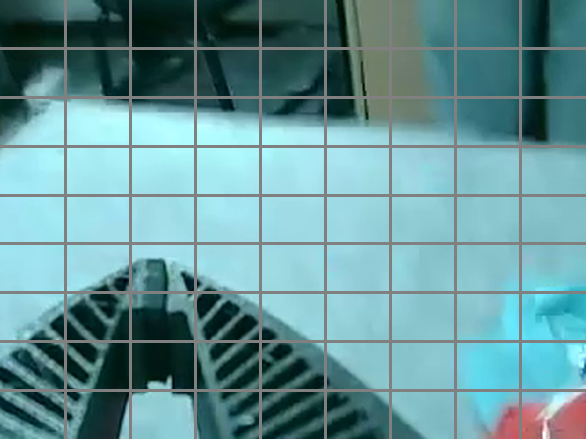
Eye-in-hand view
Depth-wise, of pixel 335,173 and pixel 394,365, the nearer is pixel 394,365.
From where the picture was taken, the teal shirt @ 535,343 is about 44.9 cm away.
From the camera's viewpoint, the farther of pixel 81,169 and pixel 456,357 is pixel 81,169.
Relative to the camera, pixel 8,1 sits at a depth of 257.6 cm.
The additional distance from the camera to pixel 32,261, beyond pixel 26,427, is 45.1 cm.
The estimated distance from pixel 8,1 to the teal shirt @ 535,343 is 249.7 cm.
